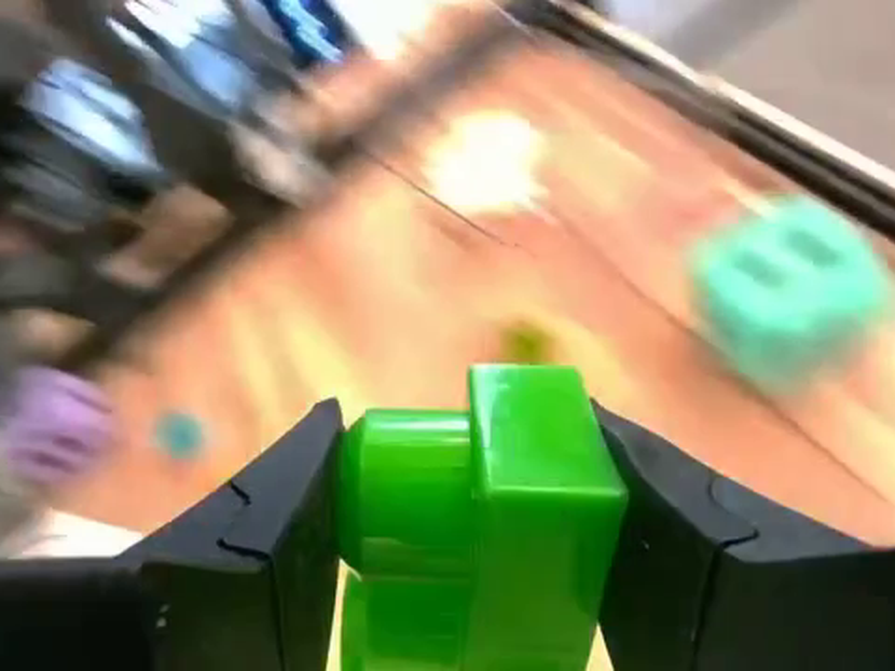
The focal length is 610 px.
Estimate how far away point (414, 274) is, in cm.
55.3
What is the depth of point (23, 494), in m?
0.626
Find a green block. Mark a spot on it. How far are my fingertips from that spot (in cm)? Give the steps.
Where the fingertips would meet: pixel (466, 436), depth ≈ 10.9 cm
Green block: pixel (793, 291), depth ≈ 32.3 cm
Forward = object depth - fingertip depth = 32.3 - 10.9 = 21.4 cm
Right of the fingertips ≈ 19.7 cm
Down from the fingertips ≈ -4.1 cm
Straight-line distance = sqrt(forward^2 + right^2 + down^2) = sqrt(21.4^2 + 19.7^2 + (-4.1)^2) = 29.4 cm
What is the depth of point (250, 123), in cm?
63.7
